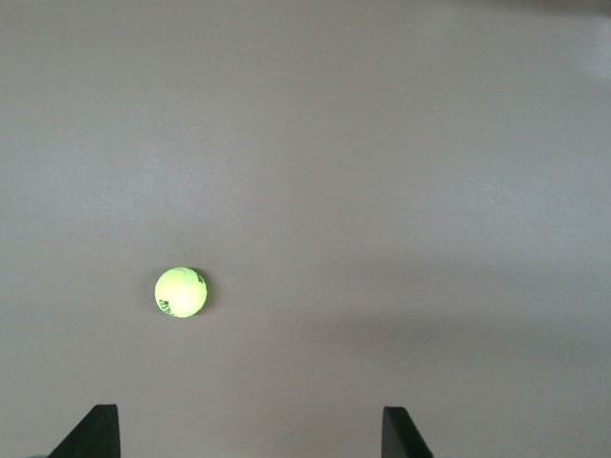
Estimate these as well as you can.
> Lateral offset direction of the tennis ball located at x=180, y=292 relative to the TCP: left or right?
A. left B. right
A
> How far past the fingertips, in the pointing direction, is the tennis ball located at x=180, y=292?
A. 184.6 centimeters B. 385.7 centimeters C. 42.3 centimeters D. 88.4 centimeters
C
